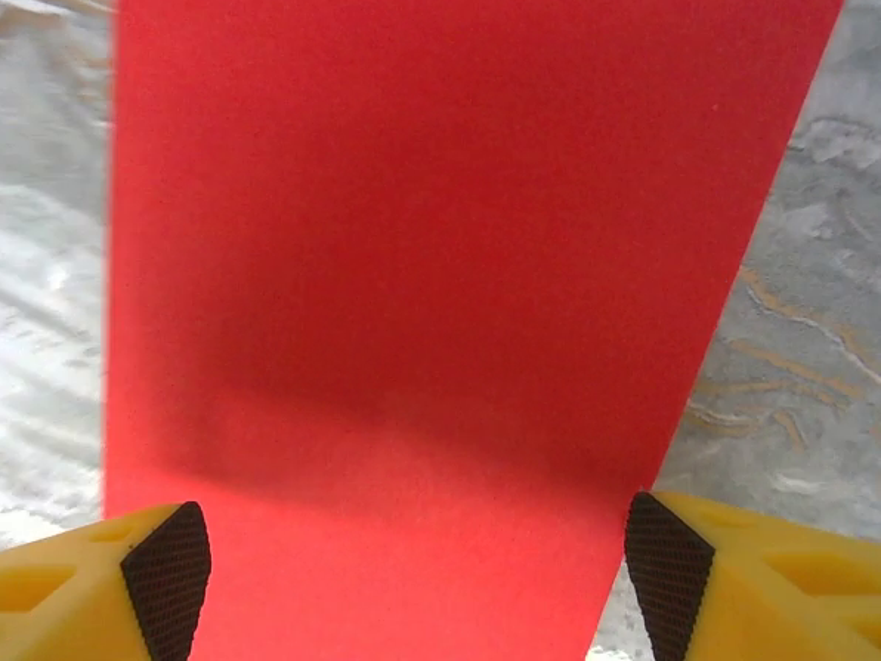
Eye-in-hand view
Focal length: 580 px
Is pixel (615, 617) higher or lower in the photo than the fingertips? lower
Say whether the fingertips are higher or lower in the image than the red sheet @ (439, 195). lower
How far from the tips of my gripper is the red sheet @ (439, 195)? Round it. about 0.05m
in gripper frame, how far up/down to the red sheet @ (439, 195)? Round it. up 0.05m
